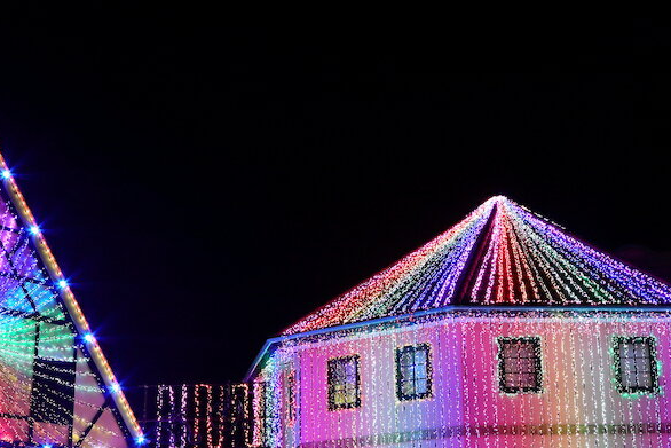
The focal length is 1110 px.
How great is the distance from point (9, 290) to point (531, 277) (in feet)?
40.0

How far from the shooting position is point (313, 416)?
26.8 meters

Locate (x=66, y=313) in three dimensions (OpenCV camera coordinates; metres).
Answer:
(-6.59, 2.20, 27.55)

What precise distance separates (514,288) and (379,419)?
433cm

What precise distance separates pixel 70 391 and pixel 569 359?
39.4 ft

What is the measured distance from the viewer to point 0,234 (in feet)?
87.0

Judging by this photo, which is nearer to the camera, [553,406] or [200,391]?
[553,406]

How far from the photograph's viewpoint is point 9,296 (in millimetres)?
26319

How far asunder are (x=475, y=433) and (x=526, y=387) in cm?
156

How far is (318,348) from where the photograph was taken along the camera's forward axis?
27042mm

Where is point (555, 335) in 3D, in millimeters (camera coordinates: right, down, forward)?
(4918, 2477, 24546)

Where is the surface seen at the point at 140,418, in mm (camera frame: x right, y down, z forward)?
(-5140, 5135, 29339)

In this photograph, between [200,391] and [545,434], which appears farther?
[200,391]

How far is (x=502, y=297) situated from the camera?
80.7 feet

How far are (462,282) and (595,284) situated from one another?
126 inches

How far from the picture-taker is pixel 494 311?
955 inches

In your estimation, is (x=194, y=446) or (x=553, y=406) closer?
(x=553, y=406)

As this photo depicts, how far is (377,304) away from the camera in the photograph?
26704 mm

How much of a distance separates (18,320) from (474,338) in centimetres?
1070

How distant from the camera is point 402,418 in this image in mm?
24947

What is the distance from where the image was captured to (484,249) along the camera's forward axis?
26.9 m
